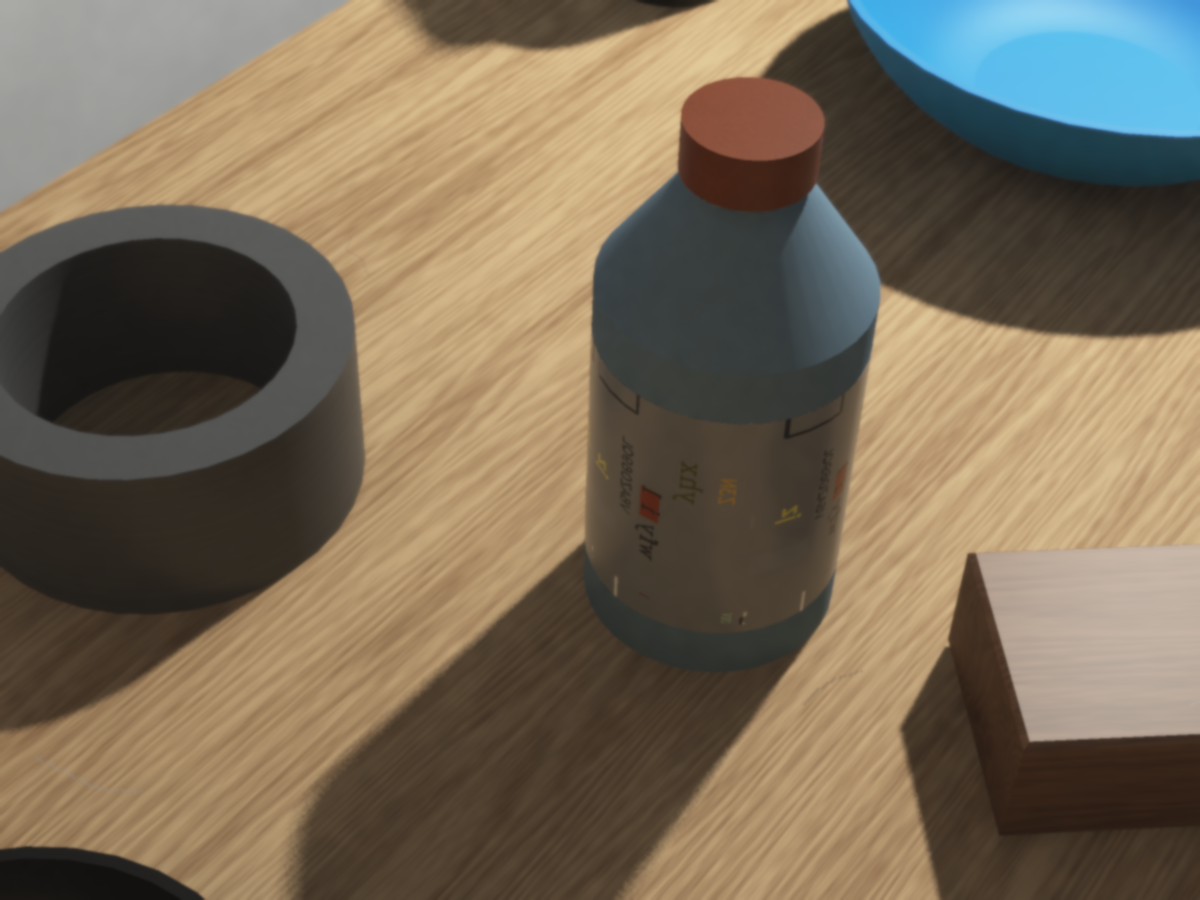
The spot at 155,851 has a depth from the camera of 45 centimetres.
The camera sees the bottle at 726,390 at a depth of 43 centimetres.
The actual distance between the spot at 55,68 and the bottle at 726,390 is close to 78 centimetres.
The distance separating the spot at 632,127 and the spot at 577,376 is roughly 12 centimetres.
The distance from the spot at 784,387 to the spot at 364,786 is 14 centimetres.
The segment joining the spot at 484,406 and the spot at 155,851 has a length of 16 centimetres.
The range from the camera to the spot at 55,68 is 110 centimetres.
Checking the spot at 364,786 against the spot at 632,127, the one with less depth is the spot at 364,786.
